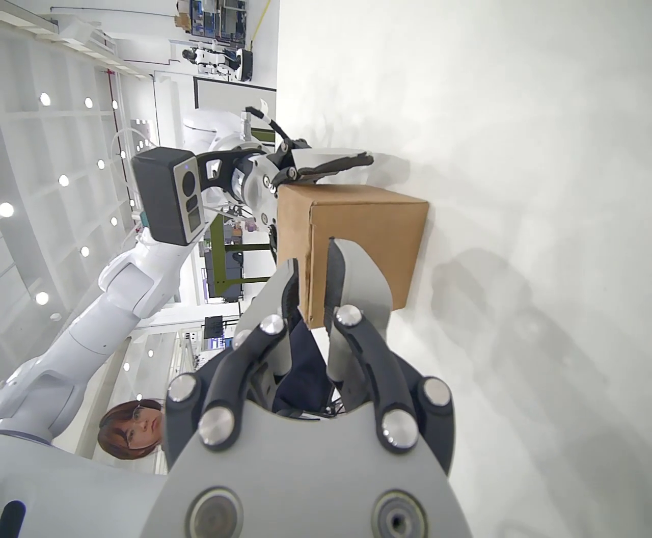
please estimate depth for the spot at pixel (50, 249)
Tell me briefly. Roughly 13.1 feet from the viewpoint.
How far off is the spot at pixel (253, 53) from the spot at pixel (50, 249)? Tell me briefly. About 15.8 feet apart.
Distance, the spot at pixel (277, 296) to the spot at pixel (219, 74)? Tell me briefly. Just about 16.2 feet.
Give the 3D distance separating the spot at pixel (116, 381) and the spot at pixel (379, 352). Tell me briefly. About 21.0 feet.
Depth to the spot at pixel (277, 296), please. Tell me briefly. Estimated at 0.3 feet.
